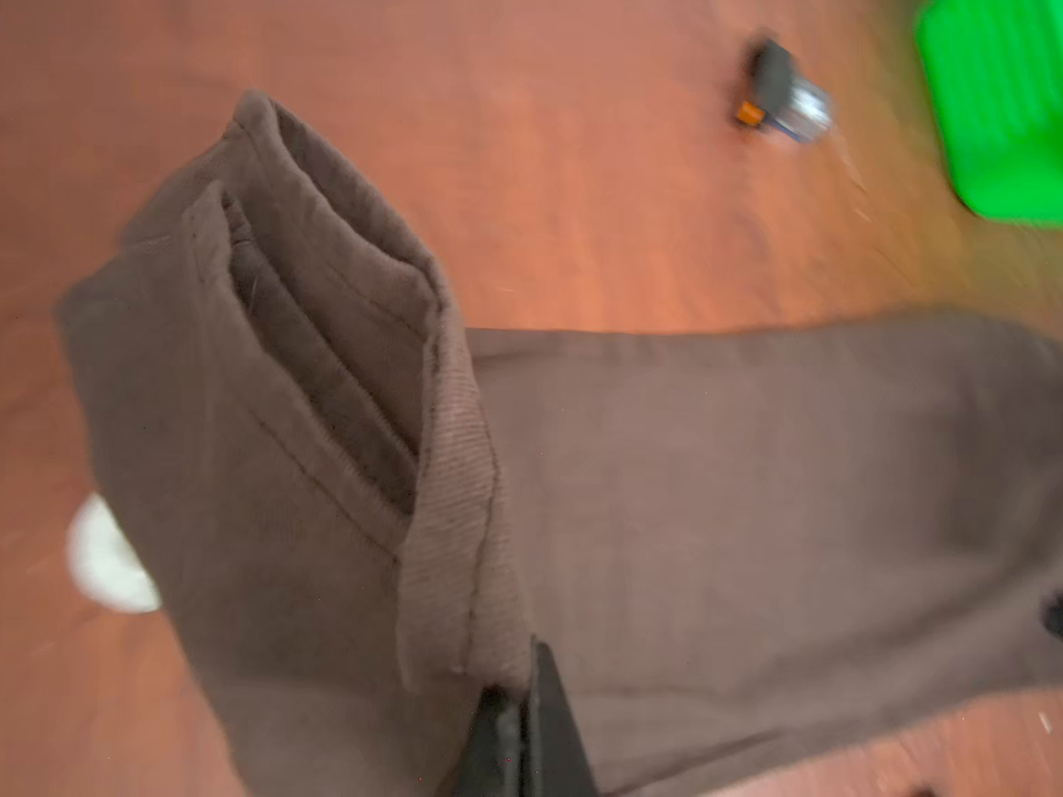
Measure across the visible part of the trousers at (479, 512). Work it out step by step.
Real span ≈ 60.6 cm
Edges: (77, 391), (1053, 685)
Span in the image = √((1053 − 77)² + (685 − 391)²) = 1019 px
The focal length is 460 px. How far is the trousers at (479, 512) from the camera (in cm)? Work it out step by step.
Distance = focal length × real span / span in the image = 460 × 60.6 / 1019 = 27.4 cm
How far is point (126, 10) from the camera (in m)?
0.24
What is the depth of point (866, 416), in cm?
33.6
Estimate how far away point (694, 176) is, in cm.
33.1
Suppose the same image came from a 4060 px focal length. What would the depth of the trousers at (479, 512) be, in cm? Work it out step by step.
Distance = focal length × real span / span in the image = 4060 × 60.6 / 1019 = 241.4 cm
